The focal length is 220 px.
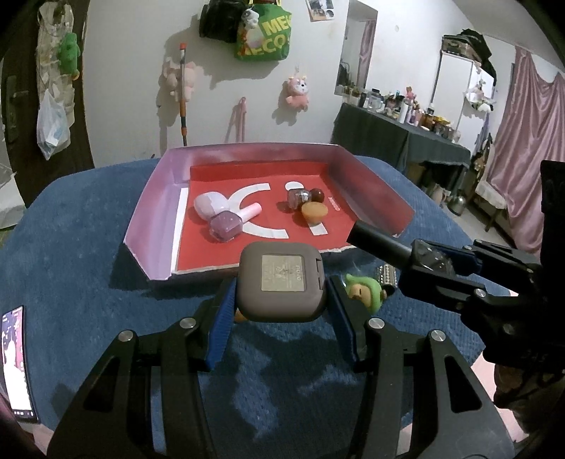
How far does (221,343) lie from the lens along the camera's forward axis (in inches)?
3.02

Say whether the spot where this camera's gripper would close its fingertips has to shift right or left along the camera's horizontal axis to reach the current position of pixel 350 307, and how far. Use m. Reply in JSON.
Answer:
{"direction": "right", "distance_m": 0.029}

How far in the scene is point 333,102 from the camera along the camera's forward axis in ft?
4.289

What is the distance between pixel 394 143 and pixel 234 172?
3.484 ft

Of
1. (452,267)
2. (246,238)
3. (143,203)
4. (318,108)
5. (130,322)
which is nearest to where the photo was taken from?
(452,267)

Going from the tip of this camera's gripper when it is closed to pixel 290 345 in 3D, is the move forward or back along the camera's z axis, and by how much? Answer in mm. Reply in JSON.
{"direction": "forward", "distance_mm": 30}

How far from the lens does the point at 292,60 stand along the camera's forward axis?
1.026 meters

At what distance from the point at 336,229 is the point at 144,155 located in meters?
1.312

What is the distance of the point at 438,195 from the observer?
5.279 feet

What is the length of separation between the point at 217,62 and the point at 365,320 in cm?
130.3

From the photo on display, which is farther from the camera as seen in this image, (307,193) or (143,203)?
(307,193)

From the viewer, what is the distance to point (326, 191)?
0.341m

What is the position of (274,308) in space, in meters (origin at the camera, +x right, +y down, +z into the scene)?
(-0.003, 0.039, 0.100)

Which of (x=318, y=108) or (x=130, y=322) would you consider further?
(x=318, y=108)

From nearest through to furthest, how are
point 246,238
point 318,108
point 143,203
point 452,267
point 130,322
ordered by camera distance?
point 452,267
point 130,322
point 143,203
point 246,238
point 318,108

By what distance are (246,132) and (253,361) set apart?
4.312 ft

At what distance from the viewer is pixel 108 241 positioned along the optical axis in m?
0.212

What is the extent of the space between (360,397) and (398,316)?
9.7 centimetres

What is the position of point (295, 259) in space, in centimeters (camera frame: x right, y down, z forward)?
(0.8, 1.7, 11.6)

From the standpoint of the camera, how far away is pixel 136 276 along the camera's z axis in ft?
0.610

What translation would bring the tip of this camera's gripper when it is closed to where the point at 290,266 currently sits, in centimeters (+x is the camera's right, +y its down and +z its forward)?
(0.5, -1.4, -1.8)

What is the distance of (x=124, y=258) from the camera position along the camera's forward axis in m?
0.199

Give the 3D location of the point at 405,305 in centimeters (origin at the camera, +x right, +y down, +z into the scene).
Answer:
(13.9, 8.7, 20.2)

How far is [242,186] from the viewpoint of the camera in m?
0.329

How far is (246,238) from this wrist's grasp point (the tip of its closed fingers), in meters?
0.124

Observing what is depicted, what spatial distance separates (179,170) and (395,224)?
323 mm

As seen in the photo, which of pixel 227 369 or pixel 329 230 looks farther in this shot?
pixel 329 230
